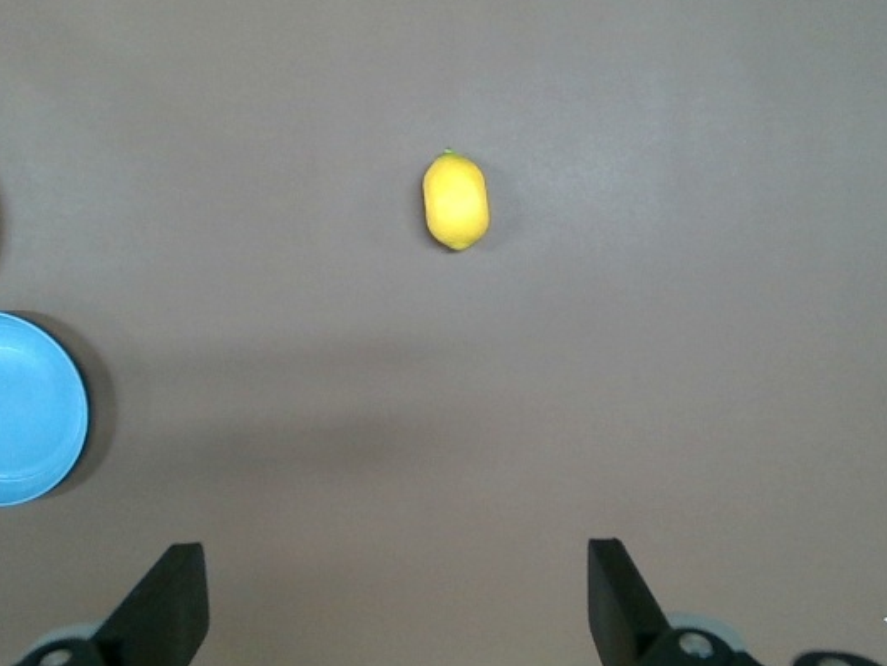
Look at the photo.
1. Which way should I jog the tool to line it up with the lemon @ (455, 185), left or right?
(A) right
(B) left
(A) right
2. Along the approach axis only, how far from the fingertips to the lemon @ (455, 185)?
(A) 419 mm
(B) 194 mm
(A) 419 mm
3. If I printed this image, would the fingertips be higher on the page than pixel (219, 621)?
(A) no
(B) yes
(B) yes
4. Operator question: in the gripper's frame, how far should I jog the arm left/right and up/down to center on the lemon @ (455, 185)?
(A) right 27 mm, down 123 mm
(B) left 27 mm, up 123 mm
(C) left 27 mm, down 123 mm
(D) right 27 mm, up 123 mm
(D) right 27 mm, up 123 mm
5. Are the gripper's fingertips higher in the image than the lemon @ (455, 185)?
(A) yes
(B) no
(B) no
